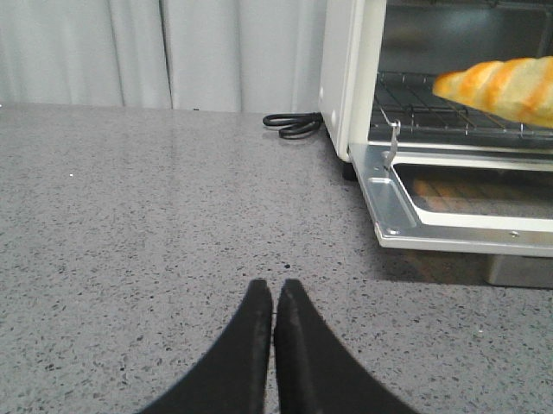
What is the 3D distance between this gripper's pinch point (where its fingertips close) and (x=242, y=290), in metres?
0.147

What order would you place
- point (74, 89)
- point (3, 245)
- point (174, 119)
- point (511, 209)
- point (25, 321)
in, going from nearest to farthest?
point (25, 321) < point (3, 245) < point (511, 209) < point (174, 119) < point (74, 89)

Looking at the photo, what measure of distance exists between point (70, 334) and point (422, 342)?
0.182 m

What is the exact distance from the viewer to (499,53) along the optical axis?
553mm

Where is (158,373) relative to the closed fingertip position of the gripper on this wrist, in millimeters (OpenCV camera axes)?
(-55, 53, 83)

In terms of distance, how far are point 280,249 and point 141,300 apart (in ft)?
0.329

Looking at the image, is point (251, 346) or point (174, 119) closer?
point (251, 346)

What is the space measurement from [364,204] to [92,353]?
0.801 ft

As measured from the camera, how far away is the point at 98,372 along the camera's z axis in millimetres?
199

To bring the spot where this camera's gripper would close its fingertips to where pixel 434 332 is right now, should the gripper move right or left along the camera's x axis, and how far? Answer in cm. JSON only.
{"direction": "right", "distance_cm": 8.5}

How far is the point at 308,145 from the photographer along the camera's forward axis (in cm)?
52.3

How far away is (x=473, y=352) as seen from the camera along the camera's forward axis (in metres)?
0.220

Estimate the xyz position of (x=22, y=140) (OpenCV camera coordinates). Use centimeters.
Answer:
(-29.0, -5.7, 49.2)

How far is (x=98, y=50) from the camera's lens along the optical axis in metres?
0.617

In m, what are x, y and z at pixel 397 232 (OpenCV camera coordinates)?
(0.073, 0.026, 0.258)

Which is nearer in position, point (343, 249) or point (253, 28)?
point (343, 249)

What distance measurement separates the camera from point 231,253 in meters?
0.294

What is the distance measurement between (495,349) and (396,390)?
2.54 inches

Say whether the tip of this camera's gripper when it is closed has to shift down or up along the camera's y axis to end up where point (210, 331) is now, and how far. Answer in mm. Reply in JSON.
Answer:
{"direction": "down", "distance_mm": 42}

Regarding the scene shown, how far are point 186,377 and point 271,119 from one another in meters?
0.532

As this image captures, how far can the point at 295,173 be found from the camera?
1.429 feet

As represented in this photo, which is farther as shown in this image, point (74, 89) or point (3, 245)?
point (74, 89)

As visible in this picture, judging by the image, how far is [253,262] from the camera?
0.286m

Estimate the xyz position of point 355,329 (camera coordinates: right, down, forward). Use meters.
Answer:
(0.043, 0.076, 0.232)

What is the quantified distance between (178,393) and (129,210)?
302mm

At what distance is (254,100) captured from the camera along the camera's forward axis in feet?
2.176

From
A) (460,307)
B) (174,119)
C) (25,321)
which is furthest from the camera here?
(174,119)
